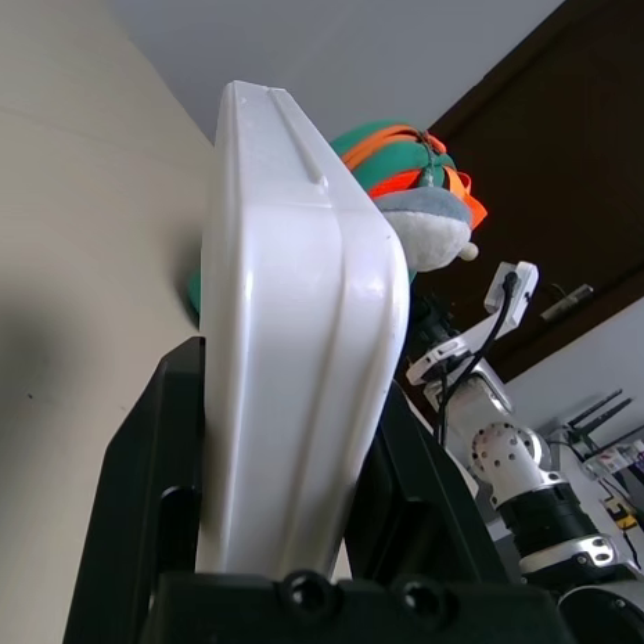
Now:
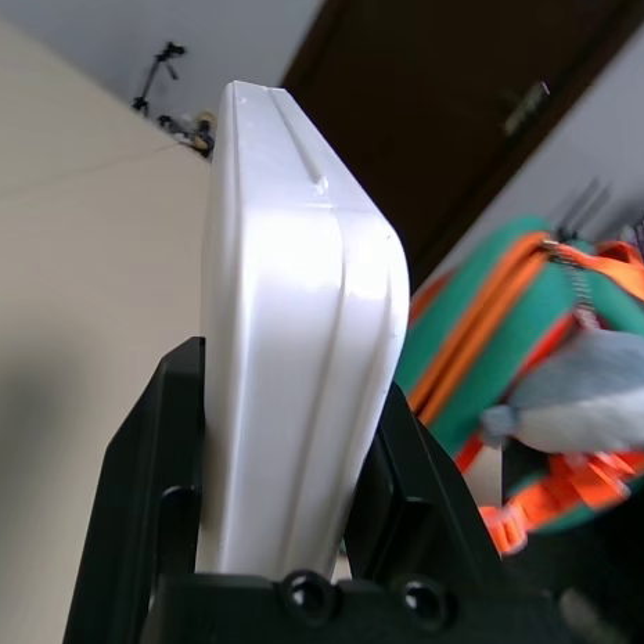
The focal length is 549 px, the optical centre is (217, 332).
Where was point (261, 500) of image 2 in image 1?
moved
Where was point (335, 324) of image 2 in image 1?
moved
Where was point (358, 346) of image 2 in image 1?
moved
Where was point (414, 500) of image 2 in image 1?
on the gripper
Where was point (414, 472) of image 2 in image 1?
on the gripper
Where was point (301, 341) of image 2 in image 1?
moved
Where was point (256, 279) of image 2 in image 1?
moved
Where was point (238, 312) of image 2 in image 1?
moved
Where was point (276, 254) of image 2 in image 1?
moved
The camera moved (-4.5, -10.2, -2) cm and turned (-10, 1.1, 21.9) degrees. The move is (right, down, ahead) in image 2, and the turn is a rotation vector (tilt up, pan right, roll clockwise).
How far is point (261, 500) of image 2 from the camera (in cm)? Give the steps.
Match in image 1: it moved, so can't triangulate
Depth: about 9.3 cm
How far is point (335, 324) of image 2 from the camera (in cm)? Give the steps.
Match in image 1: it moved, so can't triangulate
Depth: about 7.8 cm
